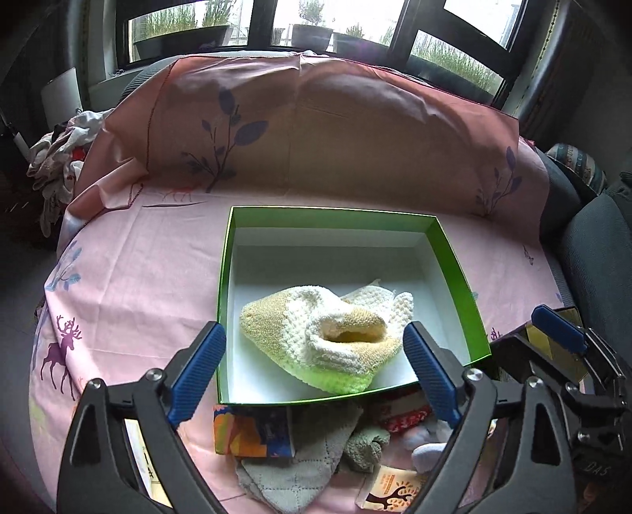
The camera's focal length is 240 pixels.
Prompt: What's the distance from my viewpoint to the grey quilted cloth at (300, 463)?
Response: 15.9 cm

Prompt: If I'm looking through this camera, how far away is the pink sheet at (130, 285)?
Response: 24.0 cm

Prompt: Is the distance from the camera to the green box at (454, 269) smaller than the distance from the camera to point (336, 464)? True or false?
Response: false

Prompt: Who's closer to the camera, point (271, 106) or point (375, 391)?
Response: point (375, 391)

